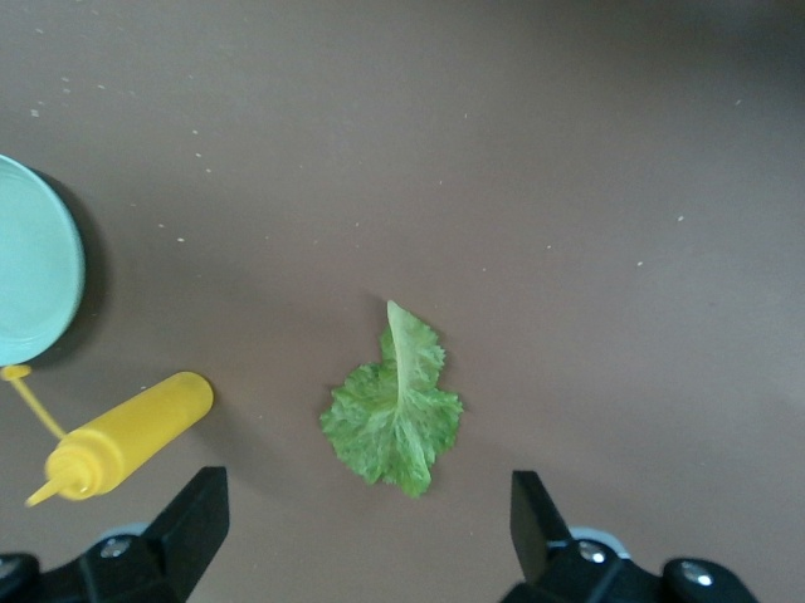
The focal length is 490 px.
[request] Suppose the leaf is to be moved into the bottle @ [107, 449]'s column of the photo. Is the needed shift toward the right?
[reply] no
[request] Counting the leaf and the bottle @ [107, 449], how many lie further right in the image than the bottle @ [107, 449]: none or one?
[reply] one
